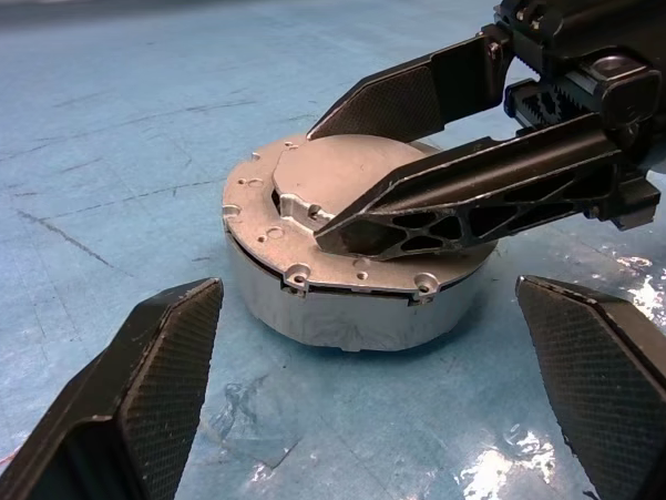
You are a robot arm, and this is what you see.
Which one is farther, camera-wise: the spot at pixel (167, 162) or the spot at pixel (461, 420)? the spot at pixel (167, 162)
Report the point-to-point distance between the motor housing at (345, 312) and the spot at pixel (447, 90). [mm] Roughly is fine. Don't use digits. ninety millimetres
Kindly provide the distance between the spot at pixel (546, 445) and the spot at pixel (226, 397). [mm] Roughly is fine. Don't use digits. ninety-three millimetres
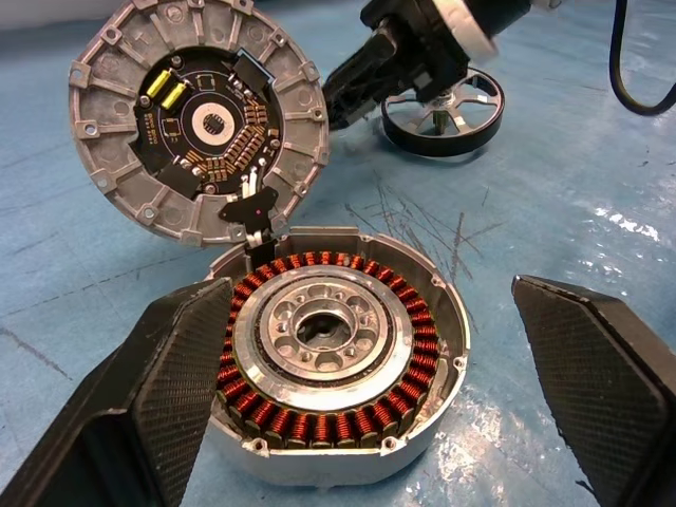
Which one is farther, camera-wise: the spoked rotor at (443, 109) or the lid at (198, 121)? the spoked rotor
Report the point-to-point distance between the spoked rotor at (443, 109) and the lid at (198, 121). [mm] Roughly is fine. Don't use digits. one hundred eighty millimetres
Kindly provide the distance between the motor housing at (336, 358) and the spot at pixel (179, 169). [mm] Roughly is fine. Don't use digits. eighty-eight millimetres
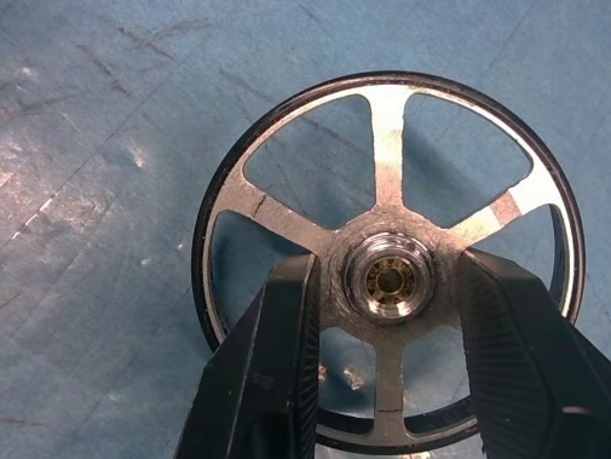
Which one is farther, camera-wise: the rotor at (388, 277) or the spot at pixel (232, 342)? the rotor at (388, 277)
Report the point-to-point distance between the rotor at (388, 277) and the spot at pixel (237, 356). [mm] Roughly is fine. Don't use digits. thirty-eight millimetres
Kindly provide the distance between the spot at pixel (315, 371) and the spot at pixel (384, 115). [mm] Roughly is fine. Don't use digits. fifty millimetres
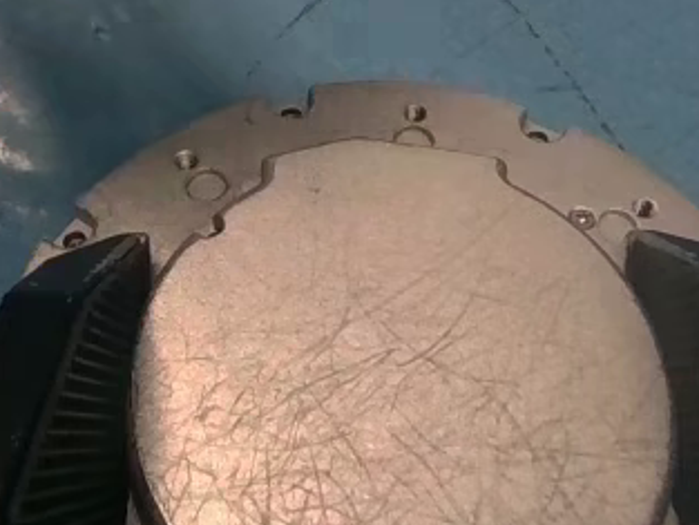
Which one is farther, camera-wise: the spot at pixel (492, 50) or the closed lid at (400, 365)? the spot at pixel (492, 50)
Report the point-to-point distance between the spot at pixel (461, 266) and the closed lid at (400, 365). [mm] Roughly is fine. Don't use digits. fourteen millimetres
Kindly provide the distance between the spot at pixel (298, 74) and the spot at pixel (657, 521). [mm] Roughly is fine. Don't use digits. one hundred three millimetres
